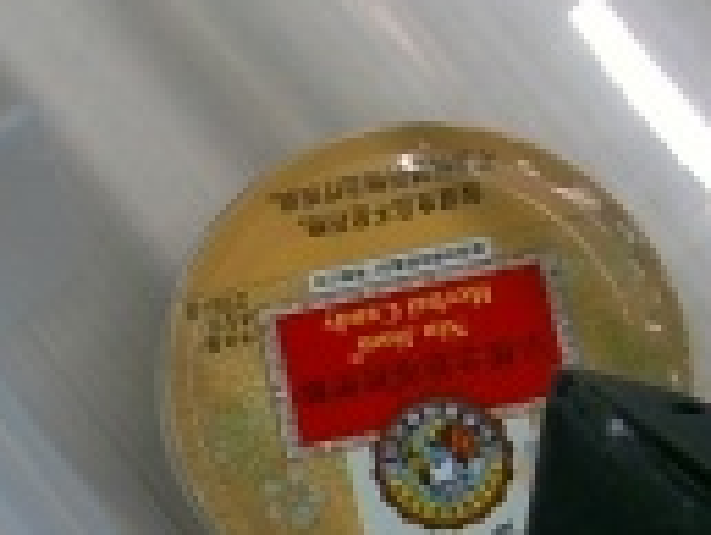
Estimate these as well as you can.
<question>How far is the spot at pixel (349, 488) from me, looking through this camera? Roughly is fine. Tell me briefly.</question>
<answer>16 cm, roughly.</answer>
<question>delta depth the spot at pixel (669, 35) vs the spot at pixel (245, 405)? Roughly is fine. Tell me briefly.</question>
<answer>Approximately 5 cm.</answer>
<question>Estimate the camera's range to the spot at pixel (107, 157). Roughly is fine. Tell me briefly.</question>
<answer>It's about 19 cm away.</answer>
